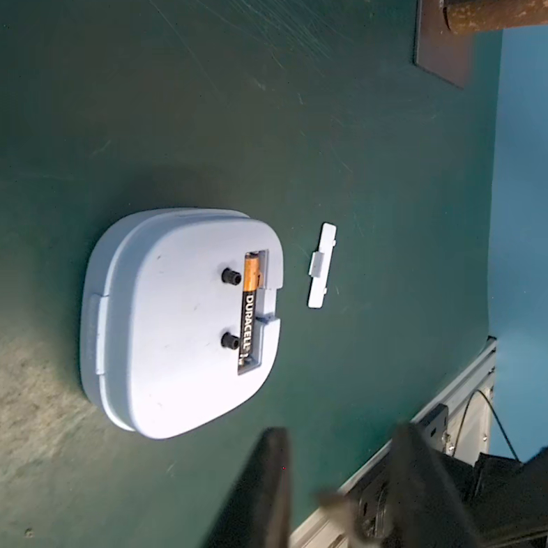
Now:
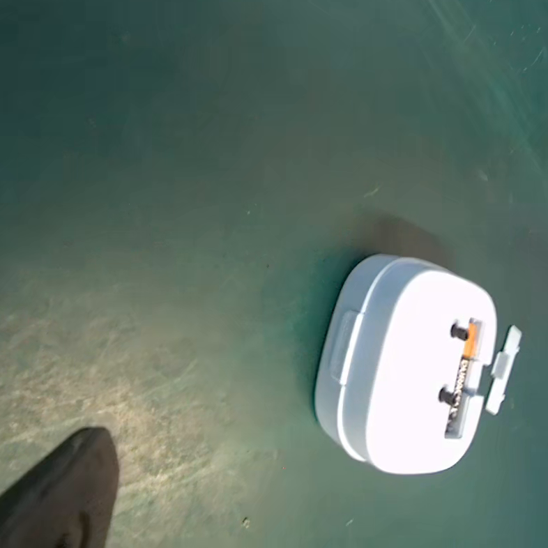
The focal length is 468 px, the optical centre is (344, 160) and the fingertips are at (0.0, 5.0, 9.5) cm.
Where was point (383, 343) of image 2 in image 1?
[132, 323]
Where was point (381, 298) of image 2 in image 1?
[123, 275]
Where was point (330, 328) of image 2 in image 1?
[82, 314]
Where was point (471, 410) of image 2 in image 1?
[267, 336]
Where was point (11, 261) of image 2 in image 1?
out of view
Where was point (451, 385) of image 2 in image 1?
[236, 326]
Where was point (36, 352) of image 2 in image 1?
out of view
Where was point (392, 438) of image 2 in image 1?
[171, 404]
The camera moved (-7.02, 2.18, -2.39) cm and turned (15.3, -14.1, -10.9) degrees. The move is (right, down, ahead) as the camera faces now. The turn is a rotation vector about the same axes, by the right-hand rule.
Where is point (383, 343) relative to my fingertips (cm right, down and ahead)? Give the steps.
In image 1: (132, 323)
Lens distortion: small
With the camera's turn undone = (132, 323) rotated by (-15.3, 14.1, 10.9) degrees = (203, 422)
Parallax in x = 203 - 383 = -180 px
Pixels from centre = 203 - 344 = -141 px
Depth = (focal length * move right - pixels from centre * move ahead) / parallax = (468 * (-7.02) - (-141) * (-2.39)) / (-180) = (-3285.36 - 336.99) / (-180) = -3622.35 / (-180) = 20.1 cm
Right of the camera ~ 1.7 cm
Down from the camera ~ 7.3 cm
From the fingertips = (right, down, depth) - fingertips = (1.7, 7.3, 20.1) - (0.0, 5.0, 9.5) = (1.7, 2.3, 10.6) cm
Between the fingers? no
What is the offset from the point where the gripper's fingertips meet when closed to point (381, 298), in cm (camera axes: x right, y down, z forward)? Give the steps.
In image 1: (123, 275)
Lens distortion: small
With the camera's turn undone = (123, 275) rotated by (-15.3, 14.1, 10.9) degrees = (209, 367)
Parallax in x = 209 - 381 = -172 px
Pixels from centre = 209 - 344 = -135 px
Depth = (focal length * move right - pixels from centre * move ahead) / parallax = (468 * (-7.02) - (-135) * (-2.39)) / (-172) = (-3285.36 - 322.65) / (-172) = -3608.01 / (-172) = 21.0 cm
Right of the camera ~ 1.7 cm
Down from the camera ~ 5.8 cm
From the fingertips = (right, down, depth) - fingertips = (1.7, 5.8, 21.0) - (0.0, 5.0, 9.5) = (1.7, 0.8, 11.5) cm
Between the fingers? no
